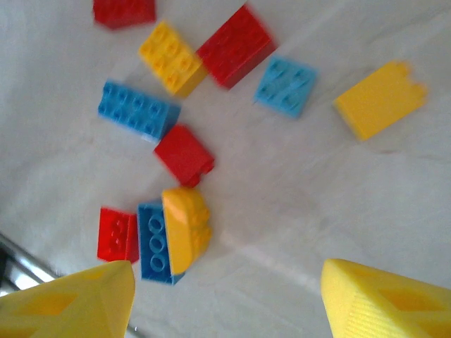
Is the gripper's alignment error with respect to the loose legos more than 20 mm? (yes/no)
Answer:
yes
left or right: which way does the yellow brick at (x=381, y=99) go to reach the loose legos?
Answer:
left
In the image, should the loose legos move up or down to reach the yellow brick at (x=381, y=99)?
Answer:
up
